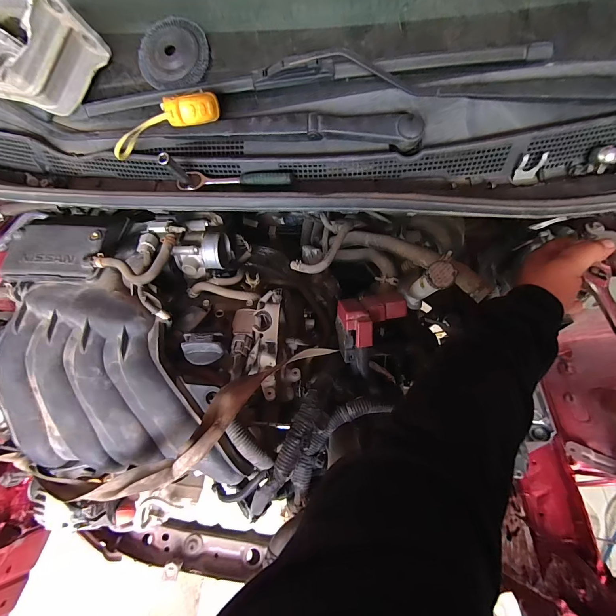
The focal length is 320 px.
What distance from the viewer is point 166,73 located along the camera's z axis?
429mm

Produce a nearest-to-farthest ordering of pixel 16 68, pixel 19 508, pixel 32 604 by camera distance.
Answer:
pixel 16 68 < pixel 19 508 < pixel 32 604

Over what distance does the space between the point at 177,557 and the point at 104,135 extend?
0.894m

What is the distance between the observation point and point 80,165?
452mm

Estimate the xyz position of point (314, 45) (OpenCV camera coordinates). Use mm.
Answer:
(9, -351, 424)

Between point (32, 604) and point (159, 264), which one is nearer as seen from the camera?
point (159, 264)

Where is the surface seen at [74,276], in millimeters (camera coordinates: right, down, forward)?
(-328, -44, 444)

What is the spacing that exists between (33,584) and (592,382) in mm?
1676

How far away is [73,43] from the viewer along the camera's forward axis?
414 millimetres

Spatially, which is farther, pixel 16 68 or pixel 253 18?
pixel 253 18

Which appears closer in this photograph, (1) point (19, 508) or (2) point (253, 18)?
(2) point (253, 18)

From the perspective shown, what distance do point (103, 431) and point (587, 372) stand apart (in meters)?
0.789

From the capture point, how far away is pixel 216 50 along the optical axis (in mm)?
434

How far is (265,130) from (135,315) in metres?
0.291

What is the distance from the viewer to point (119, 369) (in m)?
0.420

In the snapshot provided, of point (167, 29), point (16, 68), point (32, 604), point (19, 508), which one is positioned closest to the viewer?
point (16, 68)

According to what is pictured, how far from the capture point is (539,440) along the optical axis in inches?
21.86

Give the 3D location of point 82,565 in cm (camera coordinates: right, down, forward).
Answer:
(-79.9, 91.3, 112.7)

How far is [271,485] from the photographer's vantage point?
0.402 meters

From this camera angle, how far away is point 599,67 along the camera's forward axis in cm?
40.8

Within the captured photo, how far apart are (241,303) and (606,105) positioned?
0.551m

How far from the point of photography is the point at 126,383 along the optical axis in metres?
0.415

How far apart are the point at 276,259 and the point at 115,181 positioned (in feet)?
1.018
